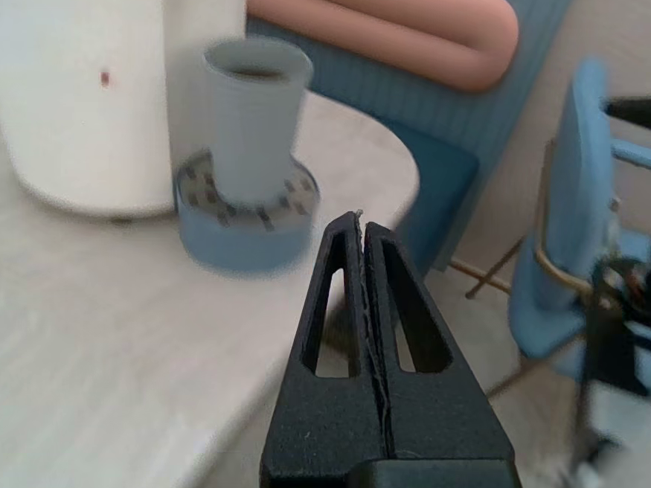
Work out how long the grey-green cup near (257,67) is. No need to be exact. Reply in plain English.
The maximum extent of the grey-green cup near (257,67) is roughly 13 centimetres.
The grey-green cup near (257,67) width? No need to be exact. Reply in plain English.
The grey-green cup near (257,67) is approximately 6 centimetres in width.
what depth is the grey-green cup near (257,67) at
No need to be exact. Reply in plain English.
The grey-green cup near (257,67) lies at roughly 38 centimetres from the camera.
